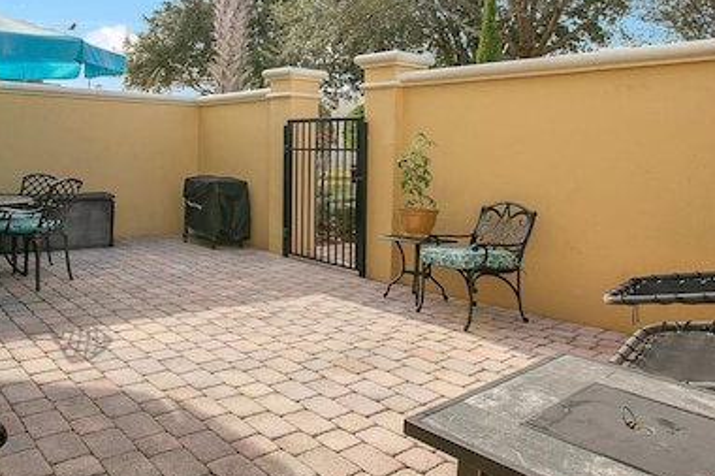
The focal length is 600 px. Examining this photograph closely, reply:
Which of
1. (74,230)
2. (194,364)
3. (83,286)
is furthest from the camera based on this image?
(74,230)

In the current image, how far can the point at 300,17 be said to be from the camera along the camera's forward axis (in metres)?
11.7

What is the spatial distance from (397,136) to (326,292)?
1669 mm

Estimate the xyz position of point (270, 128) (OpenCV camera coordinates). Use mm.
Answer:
(-1129, -1413, 7635)

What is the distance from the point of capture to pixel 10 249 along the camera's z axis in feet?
21.6

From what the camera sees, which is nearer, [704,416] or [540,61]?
[704,416]

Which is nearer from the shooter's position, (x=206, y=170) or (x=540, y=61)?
(x=540, y=61)

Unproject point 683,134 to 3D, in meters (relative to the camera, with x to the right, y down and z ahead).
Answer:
(2.25, -0.72, 4.17)

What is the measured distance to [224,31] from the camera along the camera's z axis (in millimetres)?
10827

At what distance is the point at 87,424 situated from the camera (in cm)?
294

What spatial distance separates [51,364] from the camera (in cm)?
367

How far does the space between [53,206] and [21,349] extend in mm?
2294

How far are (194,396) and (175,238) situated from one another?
593cm

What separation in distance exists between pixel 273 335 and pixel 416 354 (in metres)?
1.04

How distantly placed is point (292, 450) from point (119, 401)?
104cm

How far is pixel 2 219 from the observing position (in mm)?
5773

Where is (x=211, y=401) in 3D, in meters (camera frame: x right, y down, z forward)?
(-0.76, 0.84, 3.23)

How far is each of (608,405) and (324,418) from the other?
159 centimetres

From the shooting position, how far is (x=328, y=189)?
739 cm

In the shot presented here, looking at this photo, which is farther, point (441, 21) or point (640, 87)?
point (441, 21)

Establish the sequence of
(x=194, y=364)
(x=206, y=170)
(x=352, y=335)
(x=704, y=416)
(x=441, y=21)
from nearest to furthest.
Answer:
(x=704, y=416) < (x=194, y=364) < (x=352, y=335) < (x=206, y=170) < (x=441, y=21)

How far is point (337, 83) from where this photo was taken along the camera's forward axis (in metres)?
14.3

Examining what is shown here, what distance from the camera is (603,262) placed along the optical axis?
468 centimetres
